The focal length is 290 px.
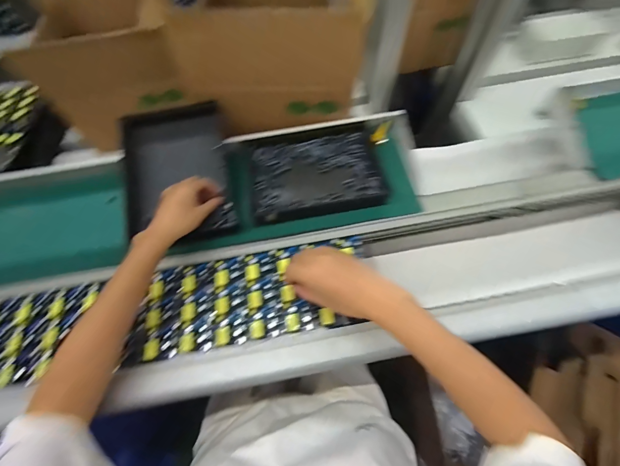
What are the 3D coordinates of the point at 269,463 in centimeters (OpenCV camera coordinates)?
(-4.5, 25.4, 31.6)

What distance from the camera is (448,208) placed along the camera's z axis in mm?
488

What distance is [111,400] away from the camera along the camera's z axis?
1.201 feet

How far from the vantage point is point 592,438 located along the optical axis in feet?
2.07

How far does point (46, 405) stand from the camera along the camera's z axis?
292 mm

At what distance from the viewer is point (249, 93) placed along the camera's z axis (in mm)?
475

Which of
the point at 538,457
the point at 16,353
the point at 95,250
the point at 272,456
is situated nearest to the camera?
the point at 538,457

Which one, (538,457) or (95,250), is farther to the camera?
(95,250)

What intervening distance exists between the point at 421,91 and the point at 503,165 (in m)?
0.52

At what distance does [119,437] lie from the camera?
398 millimetres

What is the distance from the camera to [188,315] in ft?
1.34

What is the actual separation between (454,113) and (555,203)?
41.0 centimetres

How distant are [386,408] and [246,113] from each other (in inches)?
22.73

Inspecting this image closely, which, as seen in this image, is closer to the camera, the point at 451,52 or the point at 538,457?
the point at 538,457

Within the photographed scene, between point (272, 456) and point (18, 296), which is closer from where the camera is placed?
point (272, 456)

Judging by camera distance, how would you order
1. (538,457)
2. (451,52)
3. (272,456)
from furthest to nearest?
(451,52), (272,456), (538,457)

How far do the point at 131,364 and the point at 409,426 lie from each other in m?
0.91

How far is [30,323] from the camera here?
41.6 cm

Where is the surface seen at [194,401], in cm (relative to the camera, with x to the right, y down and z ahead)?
(-19.4, 28.2, 48.0)

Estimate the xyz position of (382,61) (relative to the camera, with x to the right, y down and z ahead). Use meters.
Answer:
(0.155, -0.366, 0.612)

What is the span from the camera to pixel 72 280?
0.44 metres

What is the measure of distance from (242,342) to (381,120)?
442 millimetres

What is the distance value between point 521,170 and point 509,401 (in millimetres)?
544
